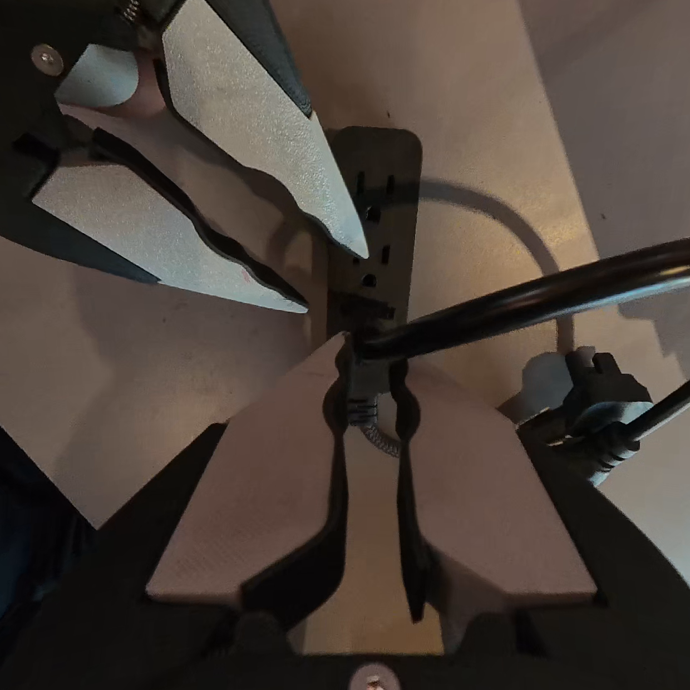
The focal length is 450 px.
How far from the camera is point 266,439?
0.300 feet

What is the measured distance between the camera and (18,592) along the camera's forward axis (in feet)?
1.40

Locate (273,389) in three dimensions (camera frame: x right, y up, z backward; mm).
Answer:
(-16, -12, -108)

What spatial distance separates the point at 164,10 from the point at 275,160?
4.3 centimetres

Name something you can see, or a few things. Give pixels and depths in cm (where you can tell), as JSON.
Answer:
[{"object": "loose plug", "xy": [590, 399], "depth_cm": 20.2}, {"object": "black cord", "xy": [647, 266]}, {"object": "power strip", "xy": [382, 220], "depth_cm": 20.0}]

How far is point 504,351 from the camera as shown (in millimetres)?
240

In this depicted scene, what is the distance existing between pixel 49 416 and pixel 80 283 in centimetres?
8.3

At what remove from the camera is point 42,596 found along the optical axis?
0.53 meters

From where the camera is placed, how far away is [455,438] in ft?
0.29

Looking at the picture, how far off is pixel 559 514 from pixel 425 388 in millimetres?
43

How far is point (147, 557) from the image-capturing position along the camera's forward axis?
0.07 metres

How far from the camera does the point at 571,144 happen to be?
0.689 ft

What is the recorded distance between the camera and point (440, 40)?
203 mm

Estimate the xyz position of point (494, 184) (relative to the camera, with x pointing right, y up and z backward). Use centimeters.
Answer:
(7.3, 7.4, -21.7)

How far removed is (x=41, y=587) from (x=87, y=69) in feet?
1.81
